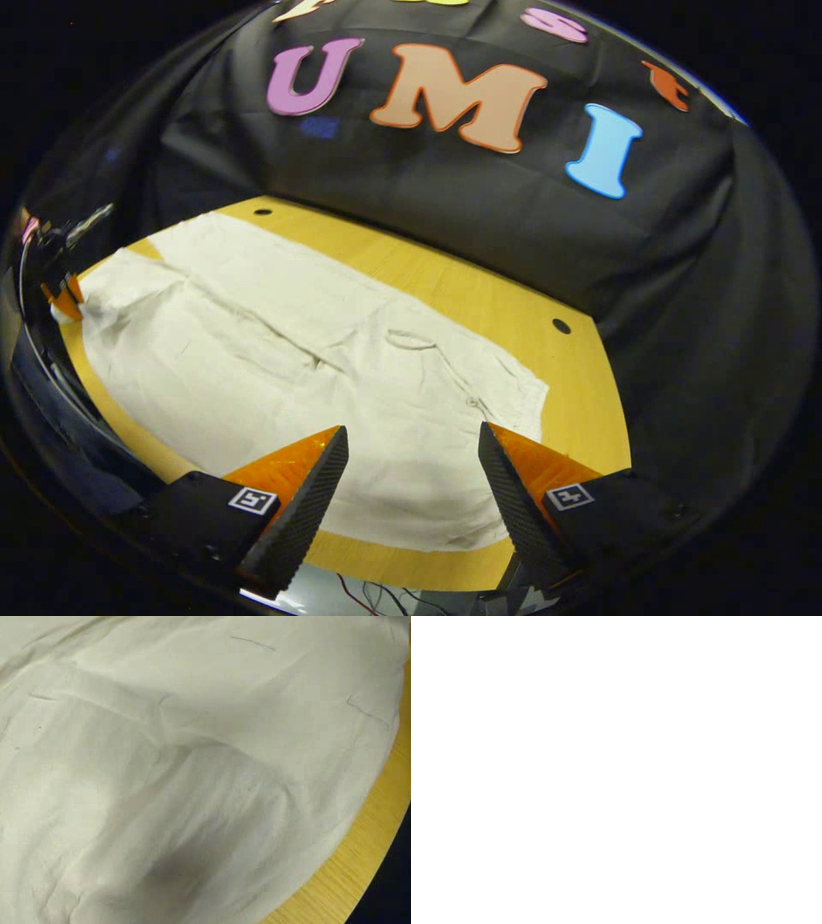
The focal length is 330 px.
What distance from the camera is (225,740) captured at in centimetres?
15.9

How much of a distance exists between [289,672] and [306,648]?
0.047m

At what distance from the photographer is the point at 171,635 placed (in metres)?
0.203

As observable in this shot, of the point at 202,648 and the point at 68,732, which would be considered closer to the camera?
the point at 68,732

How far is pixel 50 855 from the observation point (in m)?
0.118

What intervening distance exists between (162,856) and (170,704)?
0.299 feet

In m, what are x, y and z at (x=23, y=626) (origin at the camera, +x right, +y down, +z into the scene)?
(-0.138, -0.149, 0.214)

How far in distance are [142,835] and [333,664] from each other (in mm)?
197

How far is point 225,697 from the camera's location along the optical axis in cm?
17.6

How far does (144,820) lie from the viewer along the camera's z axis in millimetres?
129

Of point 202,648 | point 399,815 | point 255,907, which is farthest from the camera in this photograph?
point 202,648

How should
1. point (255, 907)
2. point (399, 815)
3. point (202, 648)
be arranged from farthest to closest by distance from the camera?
point (202, 648) → point (399, 815) → point (255, 907)

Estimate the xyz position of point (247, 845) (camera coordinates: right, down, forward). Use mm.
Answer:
(19, 35, 133)

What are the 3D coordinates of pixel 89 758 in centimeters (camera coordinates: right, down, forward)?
(-5.3, -0.7, 14.2)

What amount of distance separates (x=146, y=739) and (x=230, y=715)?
0.154 feet

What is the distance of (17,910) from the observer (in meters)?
0.103

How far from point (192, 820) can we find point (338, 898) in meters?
0.081

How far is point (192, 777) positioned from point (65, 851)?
67mm

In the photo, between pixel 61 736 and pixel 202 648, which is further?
pixel 202 648

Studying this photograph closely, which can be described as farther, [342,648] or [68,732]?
[342,648]

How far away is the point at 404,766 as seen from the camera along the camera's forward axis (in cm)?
17.5

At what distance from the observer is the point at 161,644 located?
7.69 inches

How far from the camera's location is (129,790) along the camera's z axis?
13.8cm
